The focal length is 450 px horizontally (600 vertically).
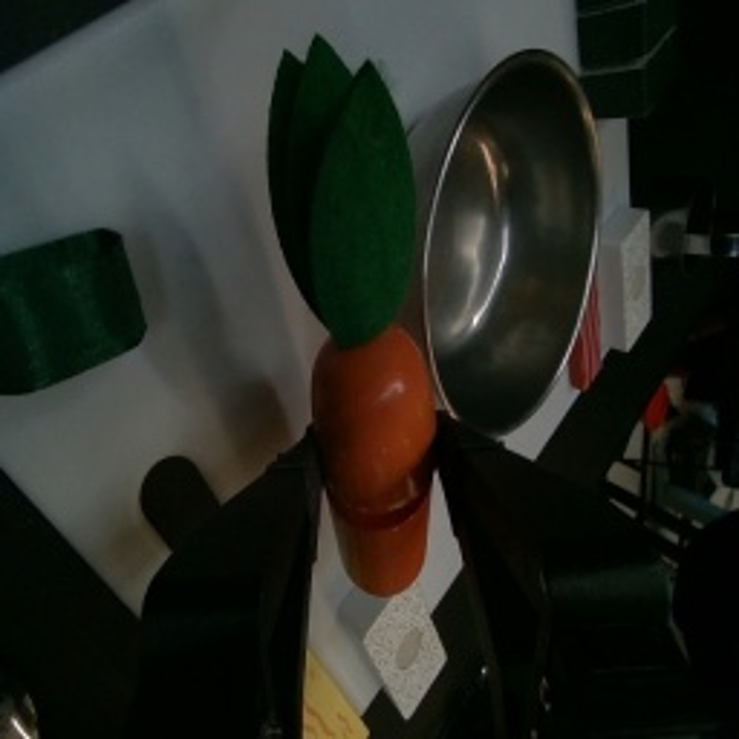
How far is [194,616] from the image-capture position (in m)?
0.07

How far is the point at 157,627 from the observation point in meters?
0.07

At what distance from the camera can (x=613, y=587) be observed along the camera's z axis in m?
0.07

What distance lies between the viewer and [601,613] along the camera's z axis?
0.07 meters

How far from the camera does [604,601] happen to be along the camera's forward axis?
0.07 meters

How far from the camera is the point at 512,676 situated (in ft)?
0.33

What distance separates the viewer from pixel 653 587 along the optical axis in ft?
0.23

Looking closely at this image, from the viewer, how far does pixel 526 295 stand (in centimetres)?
24.4
